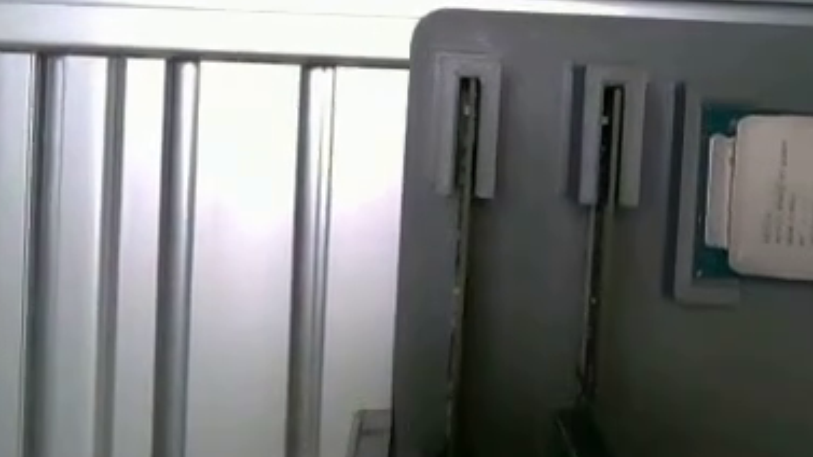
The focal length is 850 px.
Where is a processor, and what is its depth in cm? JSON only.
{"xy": [798, 201], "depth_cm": 21.8}
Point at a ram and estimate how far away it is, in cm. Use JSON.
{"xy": [460, 302], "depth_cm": 22.5}
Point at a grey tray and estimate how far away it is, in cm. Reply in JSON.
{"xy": [755, 412], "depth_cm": 23.2}
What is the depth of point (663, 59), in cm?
23.1
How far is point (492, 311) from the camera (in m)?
0.234
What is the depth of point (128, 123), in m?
0.249
